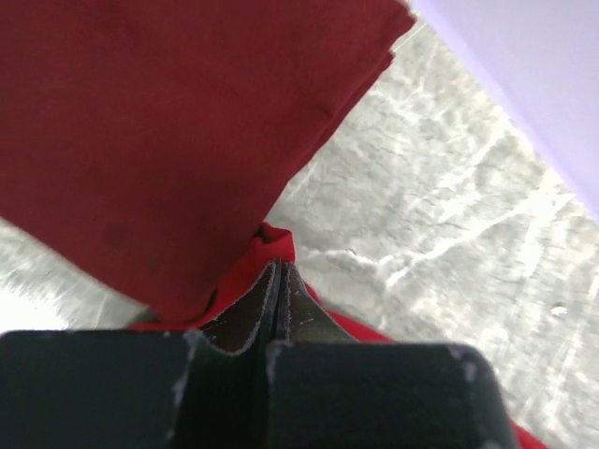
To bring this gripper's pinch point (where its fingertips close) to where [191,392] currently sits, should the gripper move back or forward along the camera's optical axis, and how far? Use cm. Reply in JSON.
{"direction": "back", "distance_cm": 11.2}

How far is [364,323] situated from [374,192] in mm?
87

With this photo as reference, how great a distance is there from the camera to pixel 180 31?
157mm

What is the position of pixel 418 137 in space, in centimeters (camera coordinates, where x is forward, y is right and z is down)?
(24.7, 8.1, -6.0)

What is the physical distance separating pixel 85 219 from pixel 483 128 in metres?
0.264

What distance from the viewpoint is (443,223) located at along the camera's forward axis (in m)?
0.263

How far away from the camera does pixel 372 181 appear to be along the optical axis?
236mm

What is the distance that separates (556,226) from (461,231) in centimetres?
11.2

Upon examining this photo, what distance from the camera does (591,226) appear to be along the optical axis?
0.336 meters

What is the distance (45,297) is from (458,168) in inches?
10.38

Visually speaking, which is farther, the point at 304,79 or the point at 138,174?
the point at 304,79

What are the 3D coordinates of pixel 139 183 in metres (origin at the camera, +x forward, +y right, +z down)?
(0.148, -0.064, -0.017)

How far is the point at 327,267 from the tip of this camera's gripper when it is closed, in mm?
84

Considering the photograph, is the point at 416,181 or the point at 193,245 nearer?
the point at 193,245

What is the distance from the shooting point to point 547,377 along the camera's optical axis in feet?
1.095

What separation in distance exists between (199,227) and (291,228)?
0.070 meters

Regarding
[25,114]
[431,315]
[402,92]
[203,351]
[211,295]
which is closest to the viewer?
[203,351]

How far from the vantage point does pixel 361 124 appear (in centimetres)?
22.8

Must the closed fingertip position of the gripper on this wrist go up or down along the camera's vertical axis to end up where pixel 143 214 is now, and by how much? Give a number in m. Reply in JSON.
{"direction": "up", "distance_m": 0.023}

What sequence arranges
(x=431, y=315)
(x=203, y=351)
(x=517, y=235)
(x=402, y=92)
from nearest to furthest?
(x=203, y=351), (x=402, y=92), (x=431, y=315), (x=517, y=235)

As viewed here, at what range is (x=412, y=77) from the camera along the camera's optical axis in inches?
9.43

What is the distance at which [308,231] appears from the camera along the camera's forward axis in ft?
0.726

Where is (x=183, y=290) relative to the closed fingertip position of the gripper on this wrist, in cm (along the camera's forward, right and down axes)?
(0.8, -4.3, 1.0)

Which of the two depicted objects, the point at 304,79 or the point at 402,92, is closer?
the point at 304,79

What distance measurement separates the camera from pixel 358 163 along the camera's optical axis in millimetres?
230

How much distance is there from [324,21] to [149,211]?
0.414ft

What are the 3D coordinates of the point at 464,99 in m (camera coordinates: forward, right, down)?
(0.259, 0.119, -0.091)
